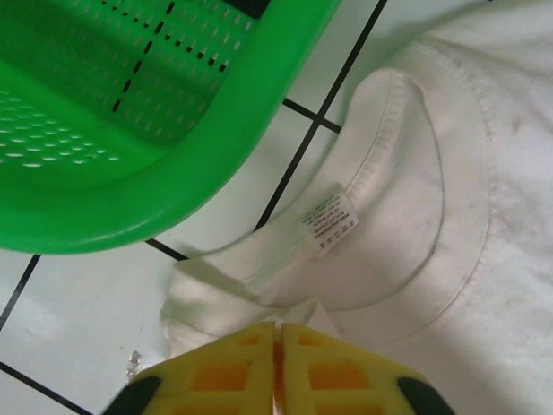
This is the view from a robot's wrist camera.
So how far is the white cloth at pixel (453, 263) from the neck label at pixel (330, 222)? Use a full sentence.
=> The distance from the white cloth at pixel (453, 263) to the neck label at pixel (330, 222) is 2.7 in.
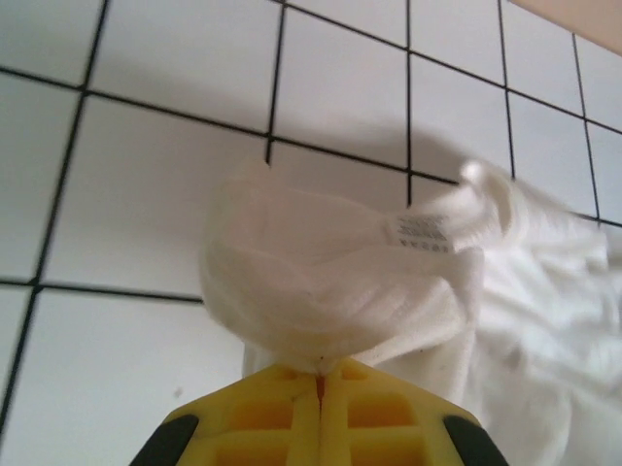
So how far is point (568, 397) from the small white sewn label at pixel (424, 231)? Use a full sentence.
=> The distance from point (568, 397) to the small white sewn label at pixel (424, 231) is 6.5 in.
